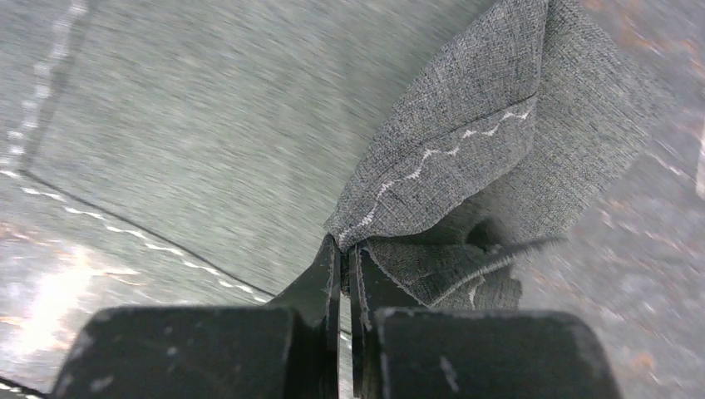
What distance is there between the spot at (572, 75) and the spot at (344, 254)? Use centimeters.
15.5cm

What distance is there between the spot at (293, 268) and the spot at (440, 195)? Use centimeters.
11.0cm

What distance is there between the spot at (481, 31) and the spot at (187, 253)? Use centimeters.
19.1cm

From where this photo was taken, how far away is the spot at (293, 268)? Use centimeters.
21.6cm

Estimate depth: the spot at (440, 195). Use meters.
0.144m

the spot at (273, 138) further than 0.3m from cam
no

